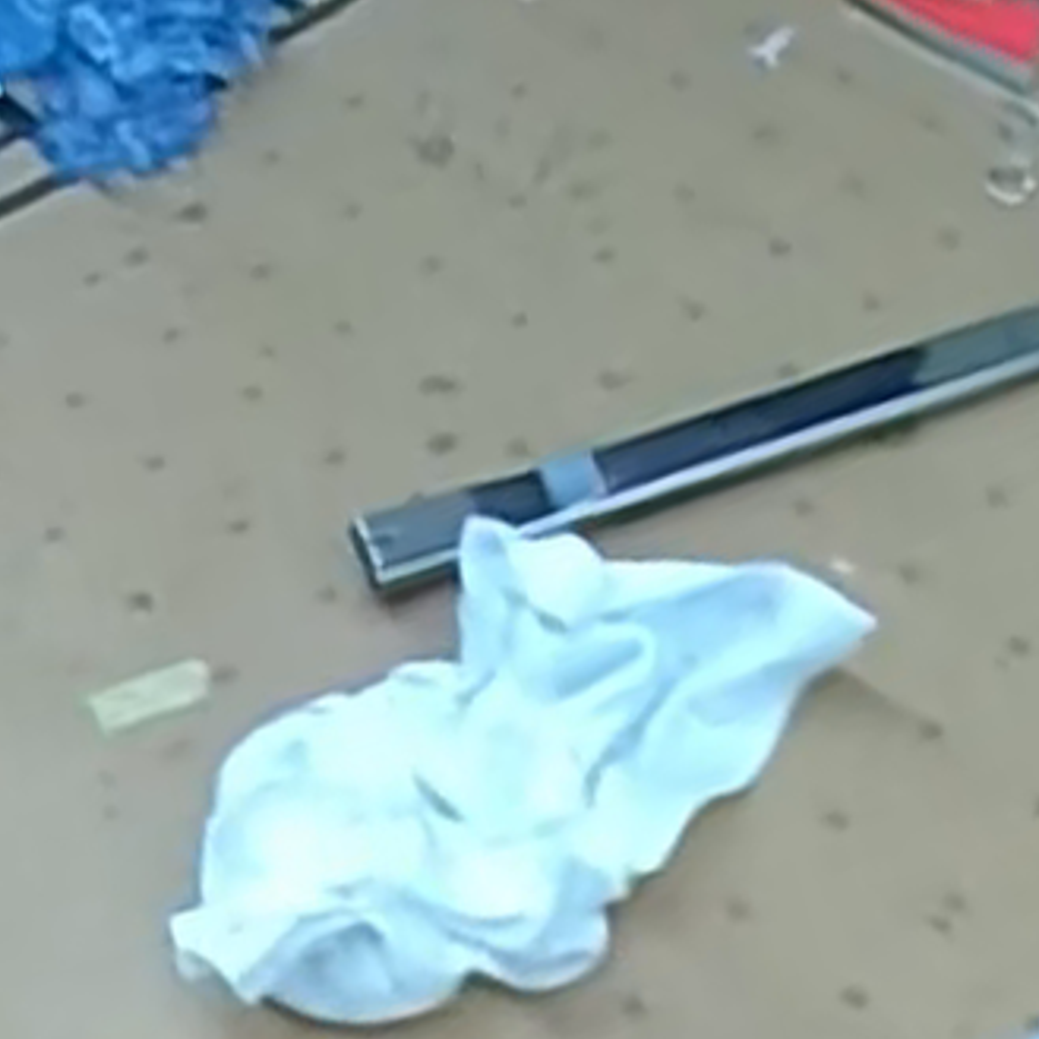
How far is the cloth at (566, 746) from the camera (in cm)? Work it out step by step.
Edge pixels: (182, 971), (870, 618)
Actual size ≈ 10.1 cm
Apparent size = √((870 - 182)² + (971 - 618)²) = 773 px
Focal length ≈ 2320 px
Distance = focal length × actual size / apparent size = 2320 × 10.1 / 773 = 30.3 cm
